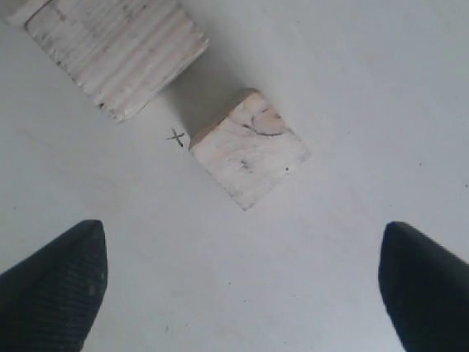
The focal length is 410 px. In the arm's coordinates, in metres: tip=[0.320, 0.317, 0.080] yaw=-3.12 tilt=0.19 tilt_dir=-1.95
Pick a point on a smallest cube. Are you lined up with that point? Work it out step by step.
Smallest cube: pixel (250, 146)
Where the gripper would land: (229, 185)
Offset right in the picture ≈ 0.008 m
Offset up in the picture ≈ 0.018 m
Picture right, in the arm's axes = (cos(yaw), sin(yaw)) = (cos(-3.12), sin(-3.12)) = (-1.000, -0.022)
Picture up, in the arm's axes = (-sin(yaw), cos(yaw)) = (0.022, -1.000)
Move = offset right · picture right + offset up · picture up = 0.008 · (-1.000, -0.022) + 0.018 · (0.022, -1.000) = (-0.008, -0.018) m
Goal = tip + move = (0.320, 0.317) + (-0.008, -0.018) = (0.312, 0.299) m
Length of the move = √((-0.008)² + (-0.018)²) = 0.01970 m
Lined up (within 0.02 m)? 0.01970 < 0.02, so yes
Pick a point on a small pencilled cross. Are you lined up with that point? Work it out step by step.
Small pencilled cross: pixel (175, 137)
Where the gripper would land: (229, 185)
Offset right in the picture ≈ -0.026 m
Offset up in the picture ≈ 0.015 m
Picture right, in the arm's axes = (cos(yaw), sin(yaw)) = (cos(-3.12), sin(-3.12)) = (-1.000, -0.022)
Picture up, in the arm's axes = (-sin(yaw), cos(yaw)) = (0.022, -1.000)
Move = offset right · picture right + offset up · picture up = -0.026 · (-1.000, -0.022) + 0.015 · (0.022, -1.000) = (0.026, -0.014) m
Goal = tip + move = (0.320, 0.317) + (0.026, -0.014) = (0.346, 0.303) m
Length of the move = √(0.026² + (-0.014)²) = 0.030 m
Lined up (within 0.02 m)? 0.030 ≥ 0.02, so no
